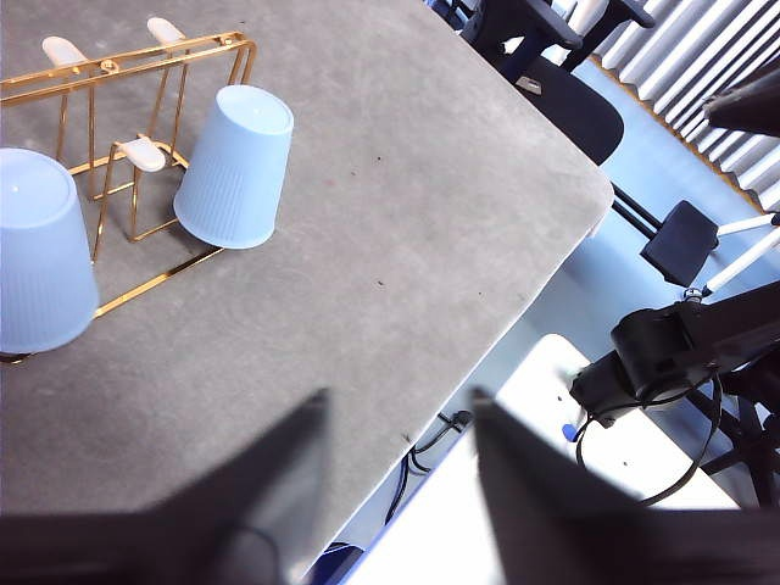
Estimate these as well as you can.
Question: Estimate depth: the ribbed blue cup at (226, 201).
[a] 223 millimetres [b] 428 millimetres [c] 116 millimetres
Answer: b

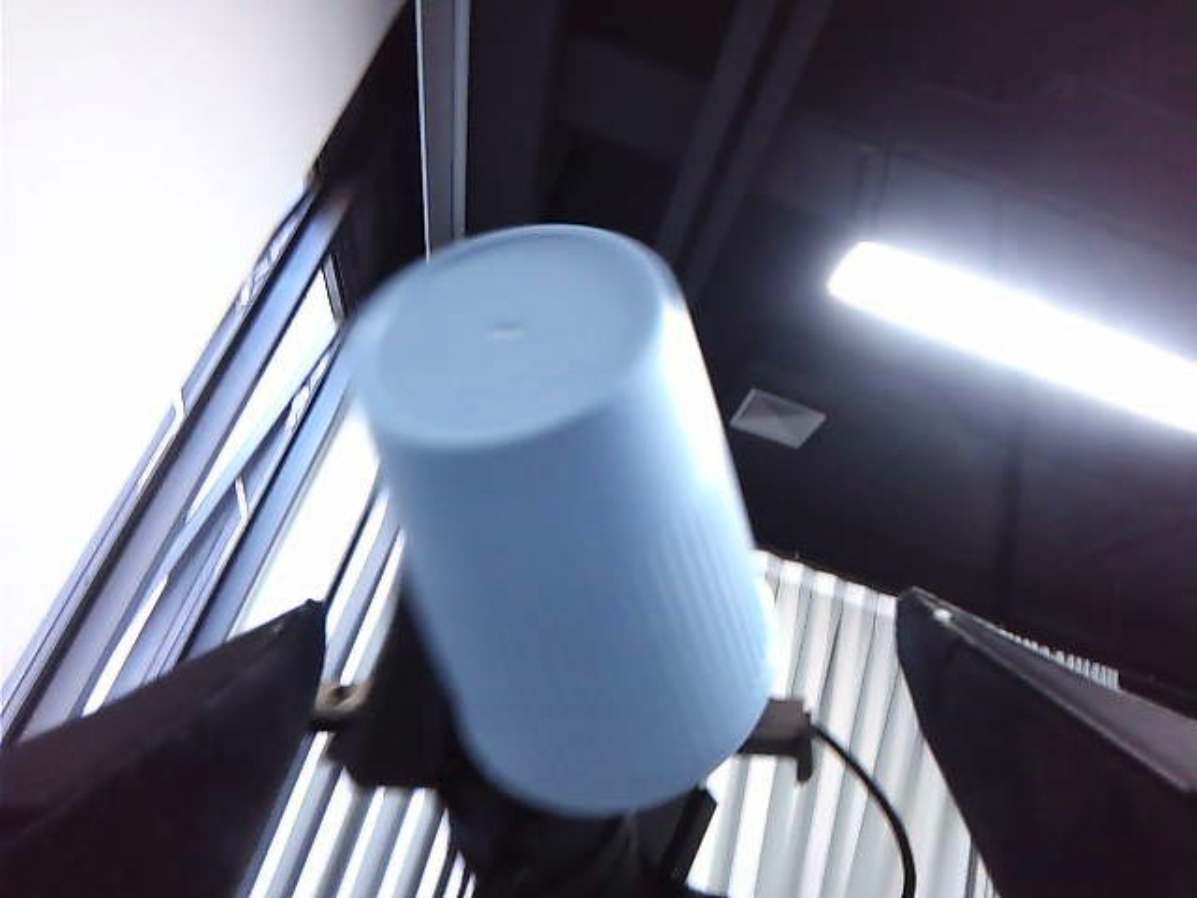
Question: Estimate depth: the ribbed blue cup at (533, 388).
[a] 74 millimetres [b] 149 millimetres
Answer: b

